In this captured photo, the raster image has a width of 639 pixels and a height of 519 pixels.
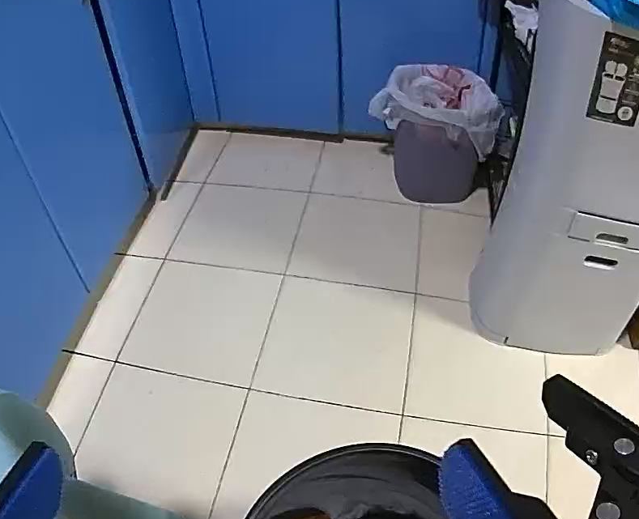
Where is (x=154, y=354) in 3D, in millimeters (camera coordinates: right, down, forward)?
(-337, 192, 973)

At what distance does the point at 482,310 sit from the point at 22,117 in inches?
37.59

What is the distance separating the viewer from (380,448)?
0.39 metres

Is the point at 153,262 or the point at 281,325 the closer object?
the point at 281,325

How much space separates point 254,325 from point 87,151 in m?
0.51

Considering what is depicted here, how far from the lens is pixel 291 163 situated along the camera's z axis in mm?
1409

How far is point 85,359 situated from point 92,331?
0.07 metres

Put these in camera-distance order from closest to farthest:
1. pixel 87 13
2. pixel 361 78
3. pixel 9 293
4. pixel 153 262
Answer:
1. pixel 9 293
2. pixel 87 13
3. pixel 153 262
4. pixel 361 78

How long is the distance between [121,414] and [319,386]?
39.0 cm

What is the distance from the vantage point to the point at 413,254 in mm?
1169

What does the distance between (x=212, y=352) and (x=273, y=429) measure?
0.21 meters

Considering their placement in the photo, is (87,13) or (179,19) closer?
(87,13)

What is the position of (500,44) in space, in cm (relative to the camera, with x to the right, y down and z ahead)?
(47.6, -56.0, 115.1)

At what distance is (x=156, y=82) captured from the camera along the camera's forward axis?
119.8cm

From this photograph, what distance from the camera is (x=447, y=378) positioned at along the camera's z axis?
3.090 ft

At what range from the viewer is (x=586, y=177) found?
673 mm

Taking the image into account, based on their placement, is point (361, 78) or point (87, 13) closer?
point (87, 13)

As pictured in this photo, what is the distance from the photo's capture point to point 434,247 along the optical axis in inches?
46.68

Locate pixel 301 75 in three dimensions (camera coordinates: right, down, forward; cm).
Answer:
(-3.8, -51.2, 132.7)

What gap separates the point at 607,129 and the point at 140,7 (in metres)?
1.02

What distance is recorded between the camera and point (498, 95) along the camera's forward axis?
4.085 ft

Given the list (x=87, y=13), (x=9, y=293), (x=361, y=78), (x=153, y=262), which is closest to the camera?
(x=9, y=293)

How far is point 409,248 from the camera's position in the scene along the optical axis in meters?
1.18
